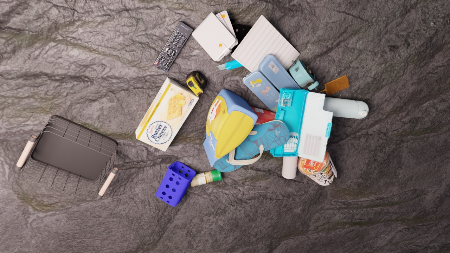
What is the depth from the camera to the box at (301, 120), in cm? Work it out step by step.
Opposite edges: (303, 89), (293, 156)
Physical size across the line of sight ≈ 22.2 cm
Size in pixels = sqrt((303 - 293)^2 + (156 - 89)^2) = 68 px
Focal length ≈ 320 px
Depth = focal length * physical size / size in pixels = 320 * 22.2 / 68 = 104.5 cm
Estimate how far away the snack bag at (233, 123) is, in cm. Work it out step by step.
Opposite edges: (246, 102), (210, 165)
Physical size across the line of sight ≈ 22.7 cm
Size in pixels = sqrt((246 - 210)^2 + (165 - 102)^2) = 73 px
Depth = focal length * physical size / size in pixels = 320 * 22.7 / 73 = 99.5 cm
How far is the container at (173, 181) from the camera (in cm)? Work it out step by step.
Opposite edges: (185, 164), (164, 201)
Physical size across the line of sight ≈ 14.3 cm
Size in pixels = sqrt((185 - 164)^2 + (201 - 164)^2) = 43 px
Depth = focal length * physical size / size in pixels = 320 * 14.3 / 43 = 106.4 cm
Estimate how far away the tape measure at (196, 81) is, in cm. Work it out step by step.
Opposite edges: (187, 75), (203, 92)
Physical size across the line of sight ≈ 7.1 cm
Size in pixels = sqrt((203 - 187)^2 + (92 - 75)^2) = 23 px
Depth = focal length * physical size / size in pixels = 320 * 7.1 / 23 = 98.8 cm
